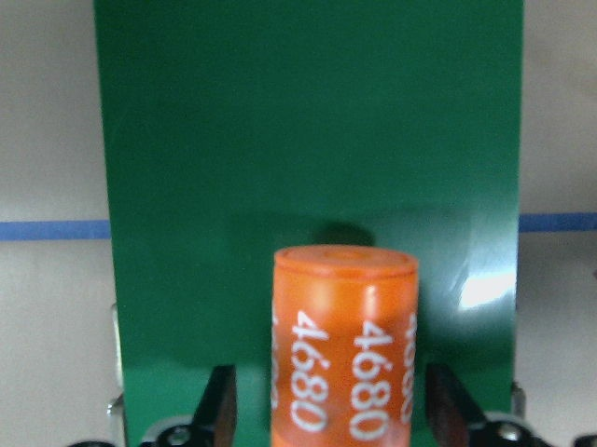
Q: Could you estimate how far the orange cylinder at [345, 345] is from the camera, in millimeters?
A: 125 millimeters or so.
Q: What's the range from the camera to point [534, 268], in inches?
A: 9.4 inches or so.
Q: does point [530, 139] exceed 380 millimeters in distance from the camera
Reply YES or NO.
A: NO.
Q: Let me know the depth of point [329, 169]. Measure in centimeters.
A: It's about 15.3 centimeters away.
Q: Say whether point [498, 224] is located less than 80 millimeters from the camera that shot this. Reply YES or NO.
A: NO.
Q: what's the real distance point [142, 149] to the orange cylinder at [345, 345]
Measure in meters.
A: Roughly 0.094 meters in a straight line.
